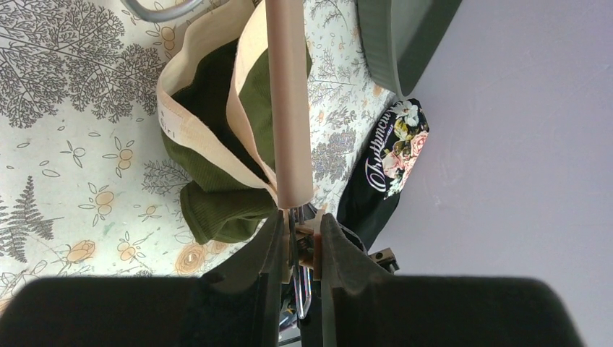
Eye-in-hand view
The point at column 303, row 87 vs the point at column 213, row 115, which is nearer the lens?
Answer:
The point at column 303, row 87.
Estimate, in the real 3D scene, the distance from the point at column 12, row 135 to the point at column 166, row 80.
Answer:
About 9.4 centimetres.
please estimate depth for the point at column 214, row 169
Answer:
About 22.5 centimetres.
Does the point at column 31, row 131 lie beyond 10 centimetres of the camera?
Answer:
Yep.
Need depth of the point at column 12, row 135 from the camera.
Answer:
About 17.8 centimetres.
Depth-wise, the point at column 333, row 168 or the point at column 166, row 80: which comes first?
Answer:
The point at column 166, row 80.
